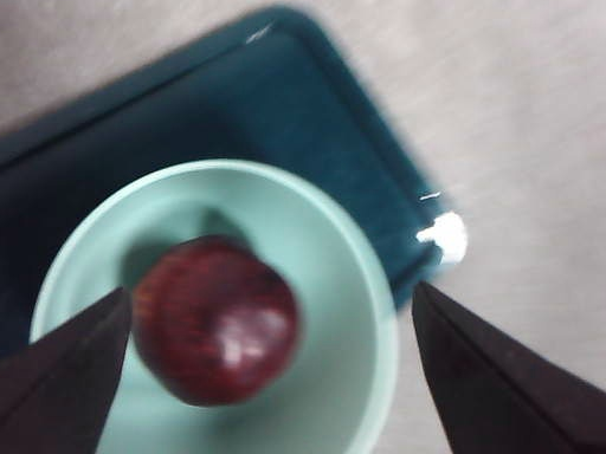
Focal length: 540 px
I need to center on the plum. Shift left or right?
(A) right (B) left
(B) left
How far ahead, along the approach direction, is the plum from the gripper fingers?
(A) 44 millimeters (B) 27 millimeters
(A) 44 millimeters
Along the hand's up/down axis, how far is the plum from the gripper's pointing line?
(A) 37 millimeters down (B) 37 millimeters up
(A) 37 millimeters down
